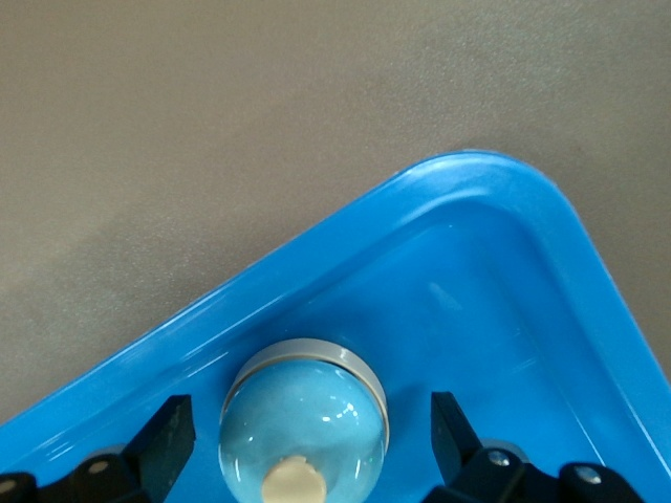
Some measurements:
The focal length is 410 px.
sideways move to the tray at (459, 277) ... 5.6 cm right
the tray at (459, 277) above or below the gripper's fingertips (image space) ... above
